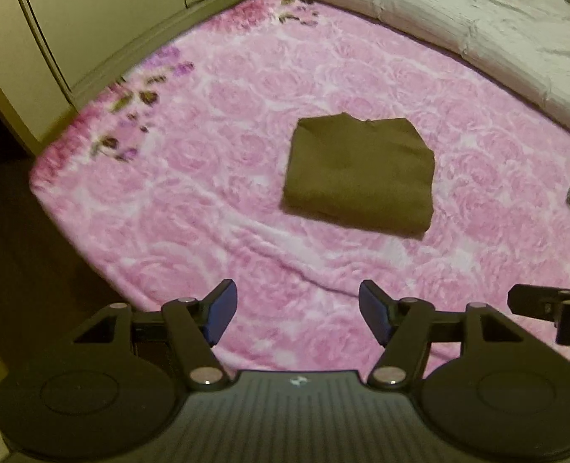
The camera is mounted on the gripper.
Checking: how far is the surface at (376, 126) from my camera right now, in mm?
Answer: approx. 505 mm
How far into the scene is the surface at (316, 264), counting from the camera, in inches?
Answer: approx. 17.3 in
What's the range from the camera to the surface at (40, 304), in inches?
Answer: approx. 40.9 in
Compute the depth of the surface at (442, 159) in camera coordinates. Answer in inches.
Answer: approx. 21.6 in
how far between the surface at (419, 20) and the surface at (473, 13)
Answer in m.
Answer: approx. 0.225 m
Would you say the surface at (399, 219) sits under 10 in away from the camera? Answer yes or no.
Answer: no
